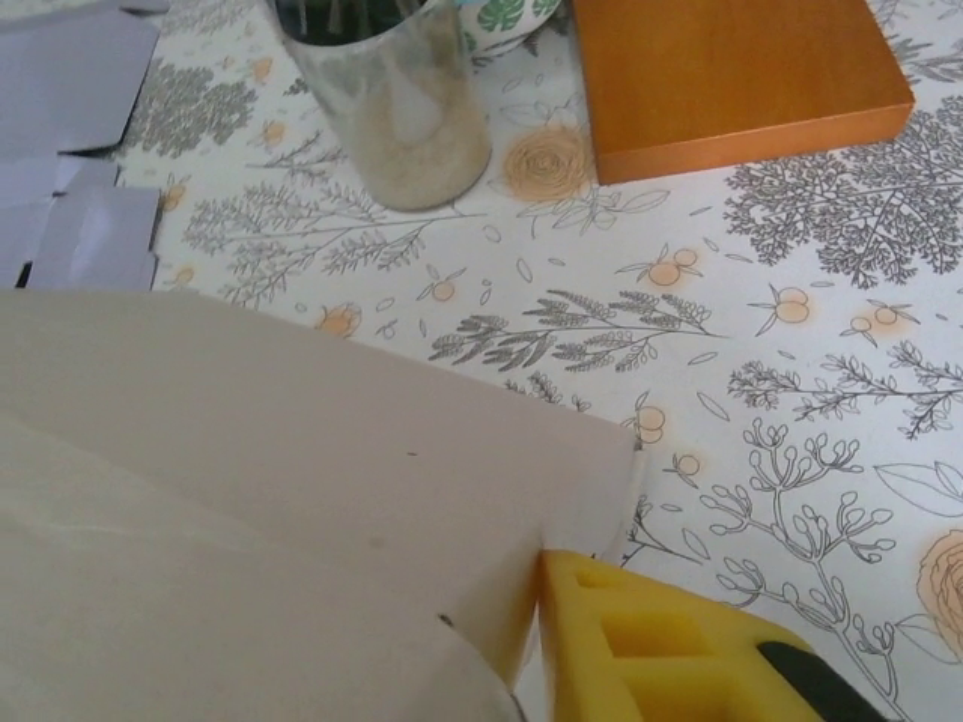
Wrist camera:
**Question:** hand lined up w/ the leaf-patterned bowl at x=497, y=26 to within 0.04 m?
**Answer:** No

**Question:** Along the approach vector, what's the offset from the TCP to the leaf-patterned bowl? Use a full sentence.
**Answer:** The fingertips would draw even with the leaf-patterned bowl after a forward move of 0.233 m.

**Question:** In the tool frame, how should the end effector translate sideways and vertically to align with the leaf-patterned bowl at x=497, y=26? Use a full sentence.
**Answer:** The alignment correction needed for the leaf-patterned bowl at x=497, y=26 in the tool frame is 0.006 m right and 0.097 m up.

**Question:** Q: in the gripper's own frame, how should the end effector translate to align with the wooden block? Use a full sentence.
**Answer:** The alignment correction needed for the wooden block in the gripper frame is 0.090 m right and 0.074 m up.

